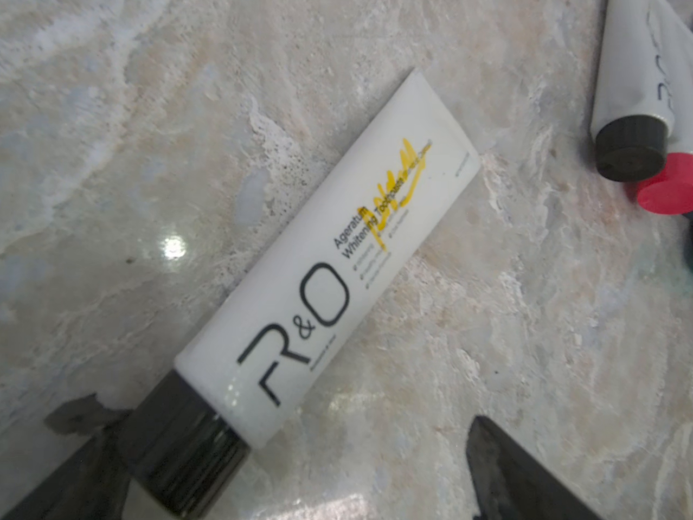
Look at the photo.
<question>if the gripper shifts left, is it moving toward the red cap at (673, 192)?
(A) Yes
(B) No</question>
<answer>B</answer>
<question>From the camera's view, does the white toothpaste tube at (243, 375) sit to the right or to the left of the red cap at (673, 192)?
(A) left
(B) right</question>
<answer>A</answer>
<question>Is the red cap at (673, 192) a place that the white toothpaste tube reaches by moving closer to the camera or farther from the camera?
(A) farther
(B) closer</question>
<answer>A</answer>
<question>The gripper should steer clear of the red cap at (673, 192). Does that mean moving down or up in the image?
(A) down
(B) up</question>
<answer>A</answer>
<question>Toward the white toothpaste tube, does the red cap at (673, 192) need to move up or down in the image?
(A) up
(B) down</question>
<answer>B</answer>
